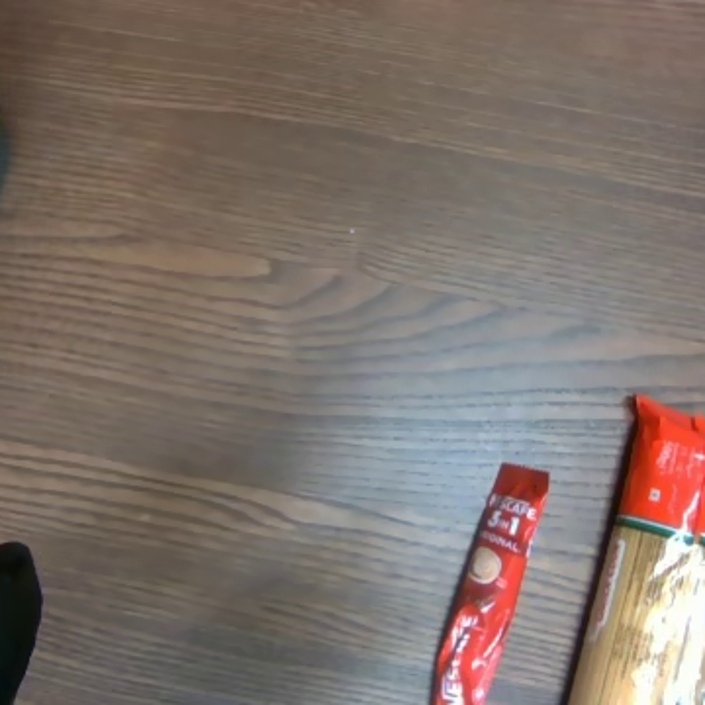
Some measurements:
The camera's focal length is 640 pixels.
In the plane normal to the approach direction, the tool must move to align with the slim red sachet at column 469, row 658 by 50 mm to the right and 193 mm down.
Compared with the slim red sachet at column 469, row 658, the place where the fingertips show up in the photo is higher.
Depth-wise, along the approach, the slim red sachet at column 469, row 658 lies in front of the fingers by 139 mm.
